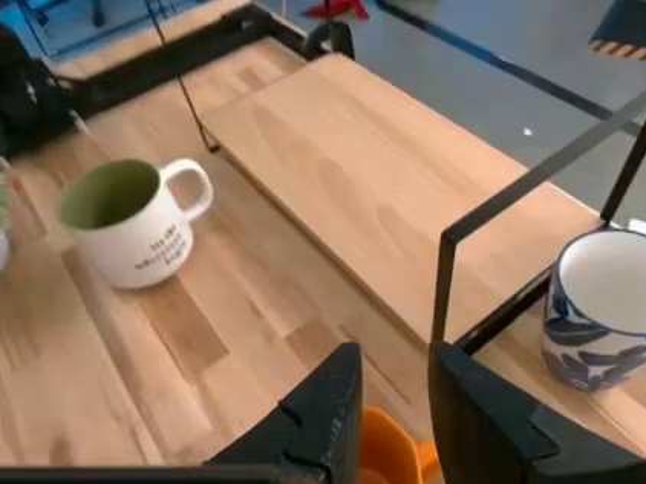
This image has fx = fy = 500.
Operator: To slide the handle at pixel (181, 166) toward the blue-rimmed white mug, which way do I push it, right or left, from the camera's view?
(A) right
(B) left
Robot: (A) right
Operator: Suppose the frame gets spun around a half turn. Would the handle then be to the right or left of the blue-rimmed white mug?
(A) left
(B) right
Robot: (B) right
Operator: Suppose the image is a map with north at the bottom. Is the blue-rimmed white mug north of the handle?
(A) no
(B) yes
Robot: (B) yes
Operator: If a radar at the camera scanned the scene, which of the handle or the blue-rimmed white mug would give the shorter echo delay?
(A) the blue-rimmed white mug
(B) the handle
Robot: (A) the blue-rimmed white mug
